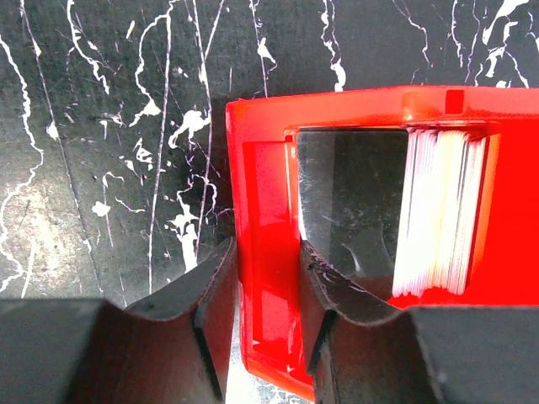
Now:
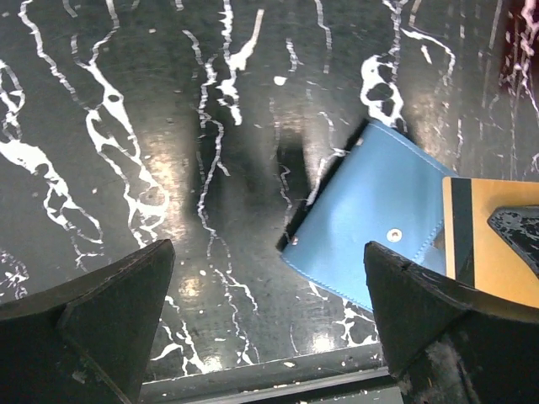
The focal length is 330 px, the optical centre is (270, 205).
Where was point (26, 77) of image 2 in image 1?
out of view
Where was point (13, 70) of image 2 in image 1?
out of view
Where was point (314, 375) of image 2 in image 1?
out of view
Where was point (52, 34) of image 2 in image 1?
out of view
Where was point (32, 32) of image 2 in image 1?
out of view
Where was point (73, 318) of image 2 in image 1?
on the gripper
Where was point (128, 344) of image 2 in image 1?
on the gripper
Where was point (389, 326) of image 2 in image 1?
on the gripper
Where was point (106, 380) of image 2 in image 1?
on the gripper
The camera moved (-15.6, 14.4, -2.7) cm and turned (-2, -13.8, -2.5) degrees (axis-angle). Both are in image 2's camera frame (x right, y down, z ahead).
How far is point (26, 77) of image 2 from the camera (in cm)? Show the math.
Same point in image 1: out of view, so can't triangulate
Depth by eye ≈ 18.2 cm
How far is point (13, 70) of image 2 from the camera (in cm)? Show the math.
Same point in image 1: out of view, so can't triangulate
Depth by eye ≈ 18.0 cm
